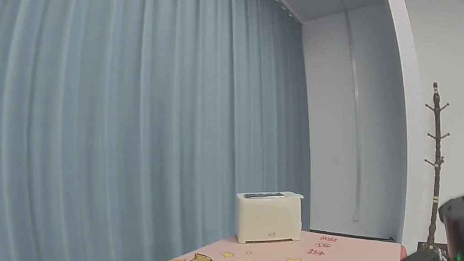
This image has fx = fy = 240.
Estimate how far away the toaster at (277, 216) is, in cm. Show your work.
True span ~ 22.0 cm
Edges: (237, 218), (300, 216)
Span in pixels = sqrt((300 - 237)**2 + (218 - 216)**2) = 63 px
Distance = focal length * true span / span in pixels = 240 * 22.0 / 63 = 83.8 cm
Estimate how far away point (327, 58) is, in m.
2.693
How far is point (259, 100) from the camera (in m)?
1.992
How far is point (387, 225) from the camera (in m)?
2.291
